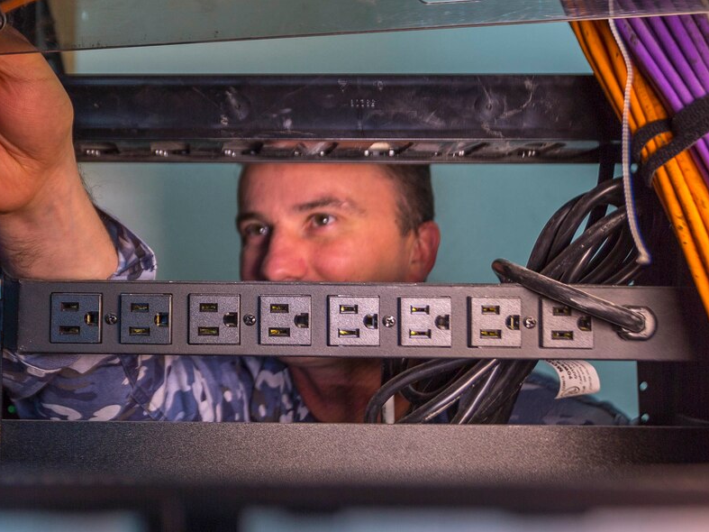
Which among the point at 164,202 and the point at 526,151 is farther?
the point at 164,202

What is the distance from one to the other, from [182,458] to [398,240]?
2.68 ft

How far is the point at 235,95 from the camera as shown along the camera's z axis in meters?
0.75

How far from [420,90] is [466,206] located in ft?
3.47

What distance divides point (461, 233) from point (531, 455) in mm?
1119

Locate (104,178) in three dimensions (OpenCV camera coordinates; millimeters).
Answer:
(-482, -169, 1665)

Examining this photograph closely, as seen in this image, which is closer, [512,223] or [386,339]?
[386,339]

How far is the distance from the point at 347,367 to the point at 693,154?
587mm

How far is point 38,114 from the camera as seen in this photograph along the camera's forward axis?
2.40 feet

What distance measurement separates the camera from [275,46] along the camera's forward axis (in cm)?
171

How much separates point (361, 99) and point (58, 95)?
26 cm

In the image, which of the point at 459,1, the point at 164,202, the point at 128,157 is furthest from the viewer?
the point at 164,202

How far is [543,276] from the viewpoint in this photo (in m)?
0.73

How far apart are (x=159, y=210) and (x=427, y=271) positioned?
524 mm

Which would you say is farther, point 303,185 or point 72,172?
point 303,185

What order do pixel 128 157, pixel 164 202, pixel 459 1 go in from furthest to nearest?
pixel 164 202
pixel 128 157
pixel 459 1

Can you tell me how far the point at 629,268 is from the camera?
793mm

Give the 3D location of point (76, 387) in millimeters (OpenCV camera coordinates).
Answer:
(-315, 139, 978)

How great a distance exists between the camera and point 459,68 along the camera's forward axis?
177 centimetres

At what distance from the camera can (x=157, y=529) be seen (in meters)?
0.29

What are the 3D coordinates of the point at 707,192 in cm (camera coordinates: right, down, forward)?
(24, -5, 71)

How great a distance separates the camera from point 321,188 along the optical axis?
1373 millimetres

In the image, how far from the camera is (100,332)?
662mm
